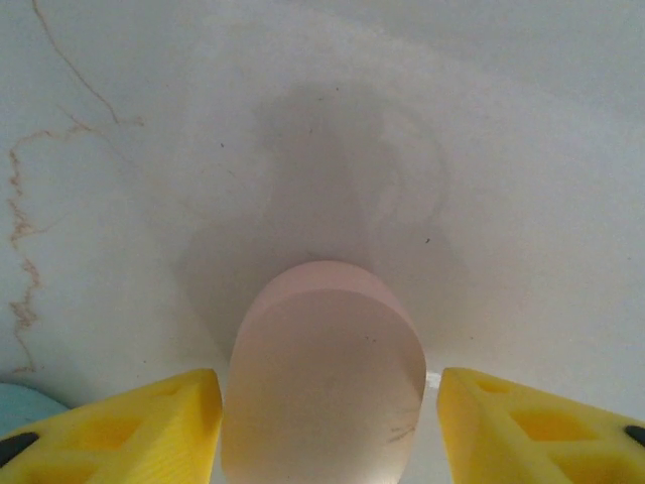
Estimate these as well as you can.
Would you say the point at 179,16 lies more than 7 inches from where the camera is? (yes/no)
no
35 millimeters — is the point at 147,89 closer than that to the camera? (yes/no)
no
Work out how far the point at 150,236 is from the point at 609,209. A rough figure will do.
11 centimeters
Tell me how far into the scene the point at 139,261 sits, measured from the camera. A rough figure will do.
10 centimeters
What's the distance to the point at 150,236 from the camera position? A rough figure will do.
9 centimeters
